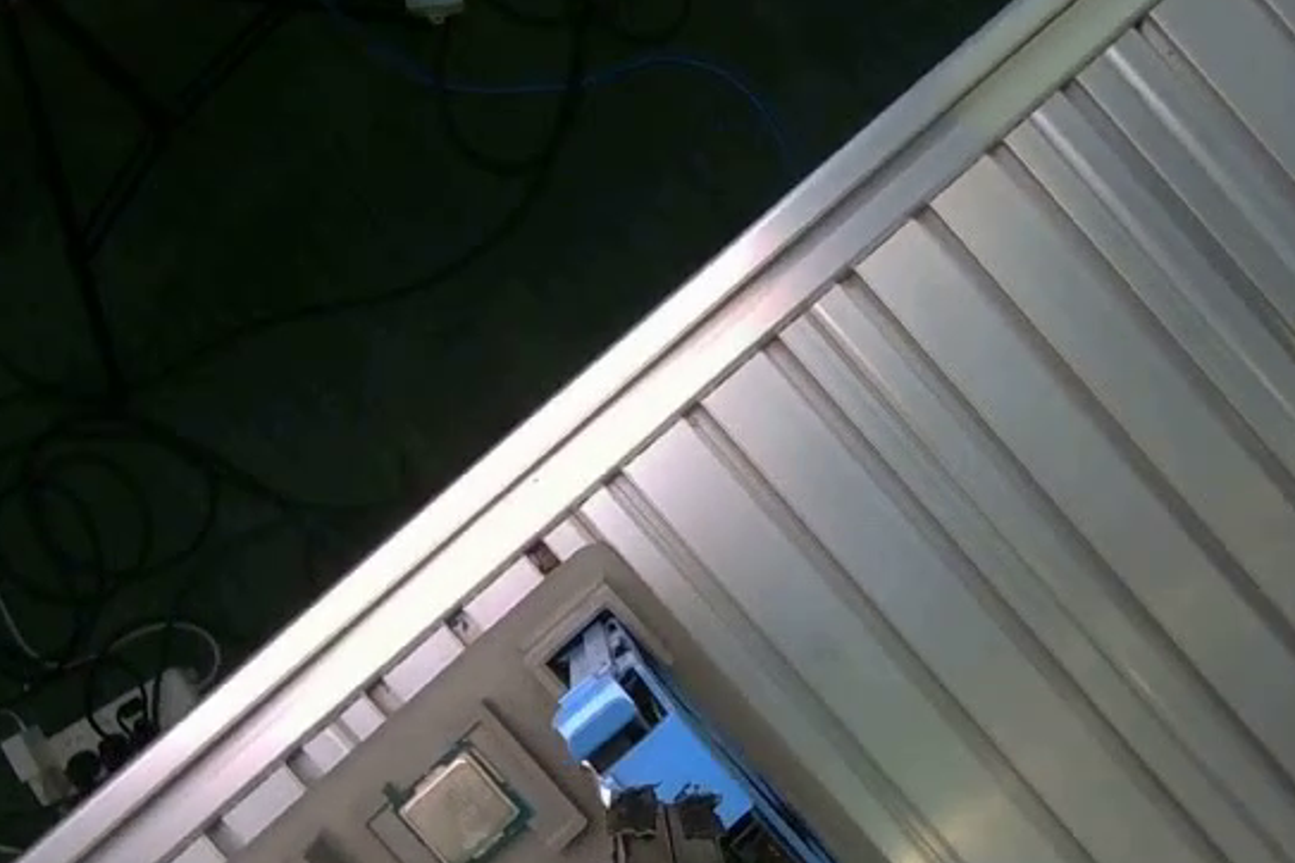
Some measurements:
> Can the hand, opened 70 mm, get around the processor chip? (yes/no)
Yes
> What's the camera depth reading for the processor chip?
334 mm
